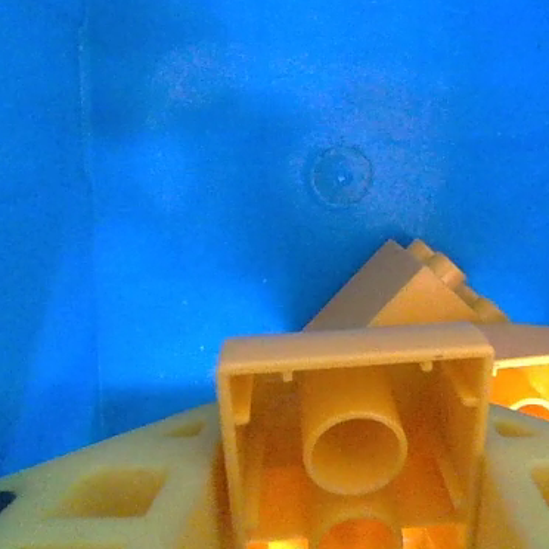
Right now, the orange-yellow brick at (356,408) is 1 inch from the gripper tips.
